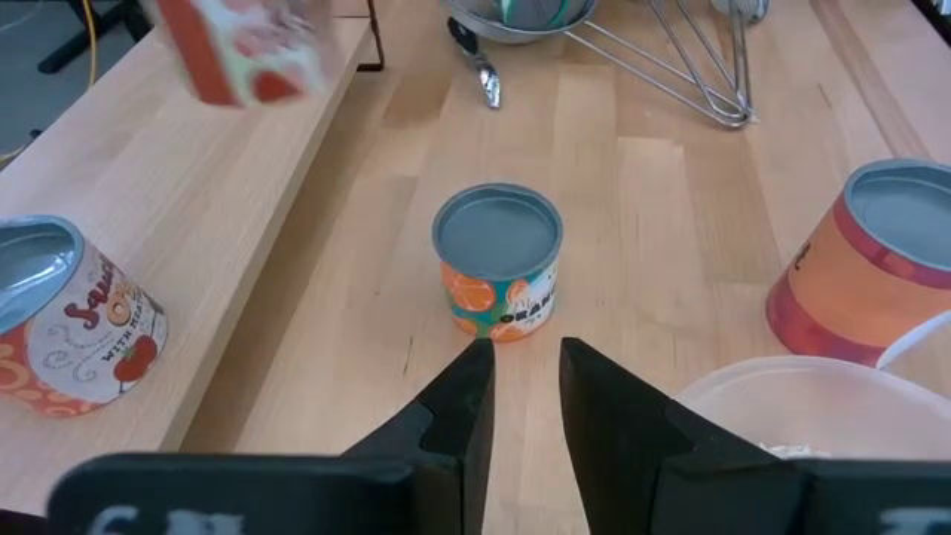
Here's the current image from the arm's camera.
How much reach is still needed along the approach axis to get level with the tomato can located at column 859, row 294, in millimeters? About 94 mm along the axis.
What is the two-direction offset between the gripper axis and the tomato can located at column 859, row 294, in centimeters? Move 15.3 cm right and 2.4 cm down.
